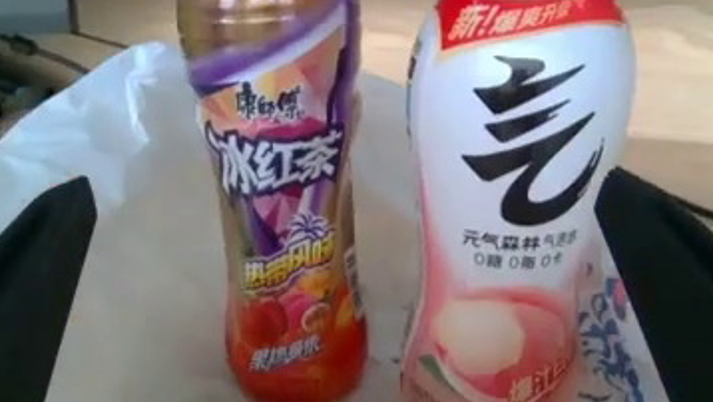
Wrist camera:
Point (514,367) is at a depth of 229 mm.
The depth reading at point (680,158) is 513 mm.
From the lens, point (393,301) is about 332 mm away.
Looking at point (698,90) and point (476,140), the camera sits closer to point (476,140).
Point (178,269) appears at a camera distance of 302 mm.
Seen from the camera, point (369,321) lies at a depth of 328 mm.
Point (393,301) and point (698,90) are 337 mm apart.
